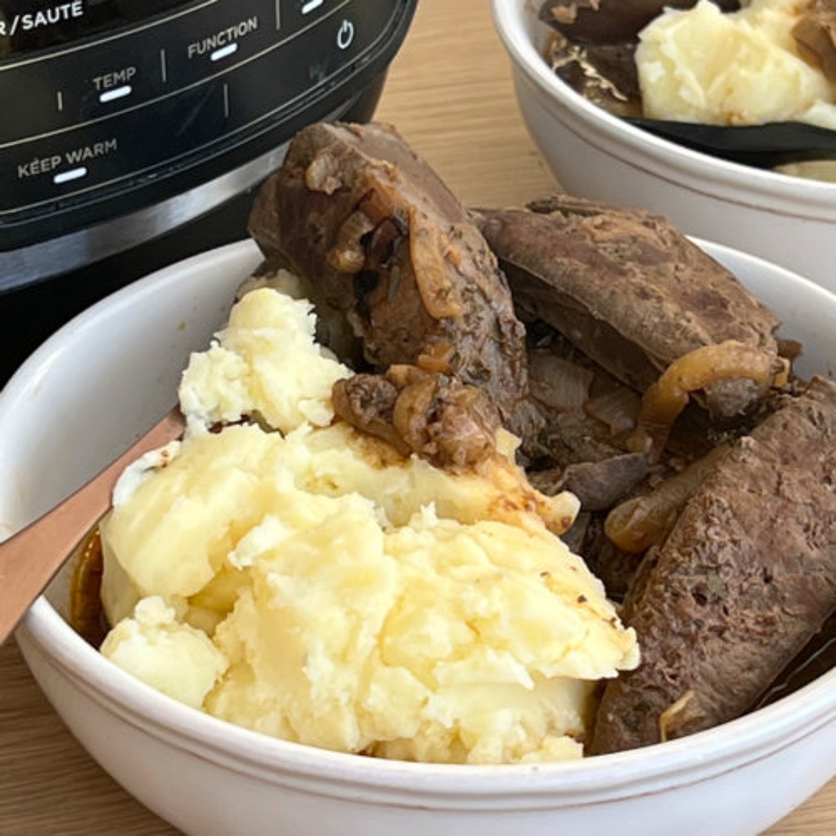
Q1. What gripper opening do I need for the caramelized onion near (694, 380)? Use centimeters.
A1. 0.8 cm

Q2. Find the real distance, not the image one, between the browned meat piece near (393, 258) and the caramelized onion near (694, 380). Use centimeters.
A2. 7.1 cm

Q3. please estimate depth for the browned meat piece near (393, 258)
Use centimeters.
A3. 50.9 cm

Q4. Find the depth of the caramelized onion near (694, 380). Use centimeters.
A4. 50.9 cm

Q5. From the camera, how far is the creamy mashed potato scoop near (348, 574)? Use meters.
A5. 0.455 m

